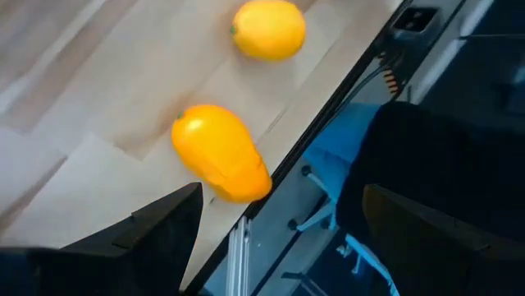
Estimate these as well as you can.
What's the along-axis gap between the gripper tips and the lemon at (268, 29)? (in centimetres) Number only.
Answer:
12.2
